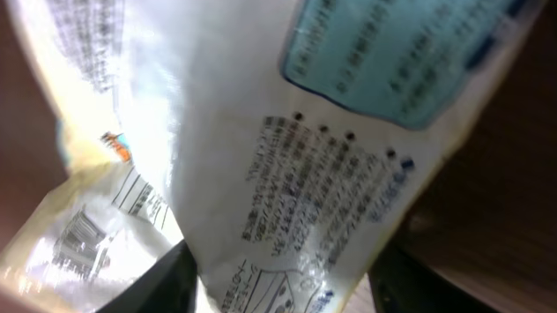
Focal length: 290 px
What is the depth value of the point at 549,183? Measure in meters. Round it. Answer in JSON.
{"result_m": 0.07}
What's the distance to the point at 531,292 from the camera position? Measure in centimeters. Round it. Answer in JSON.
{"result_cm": 8}
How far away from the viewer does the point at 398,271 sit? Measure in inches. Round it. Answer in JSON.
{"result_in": 3}
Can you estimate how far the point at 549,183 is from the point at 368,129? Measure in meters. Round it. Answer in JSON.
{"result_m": 0.05}
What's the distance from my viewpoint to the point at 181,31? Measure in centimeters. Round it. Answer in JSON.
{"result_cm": 10}
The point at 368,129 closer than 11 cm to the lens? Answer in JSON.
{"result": true}
